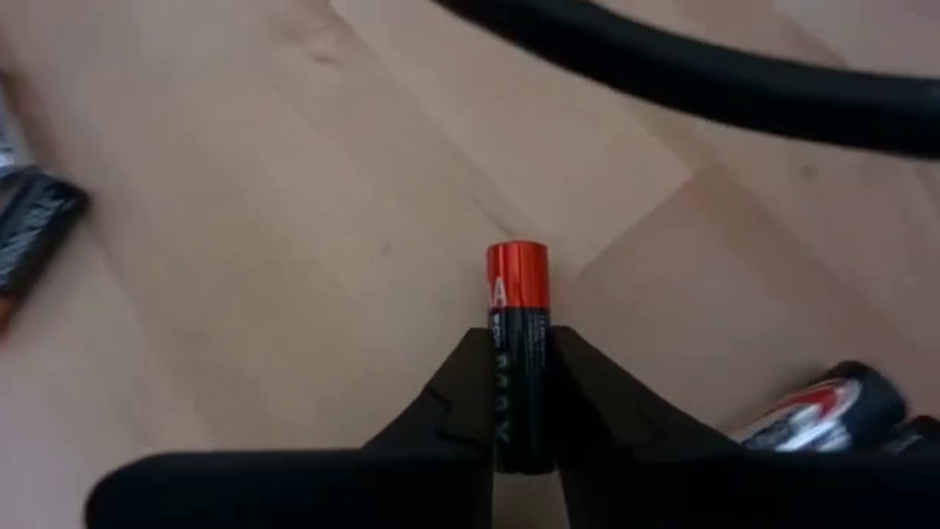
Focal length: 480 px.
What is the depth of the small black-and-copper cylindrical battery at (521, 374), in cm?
9.1
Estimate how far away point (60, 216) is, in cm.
12.0
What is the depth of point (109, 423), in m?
0.112
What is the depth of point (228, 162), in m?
0.126
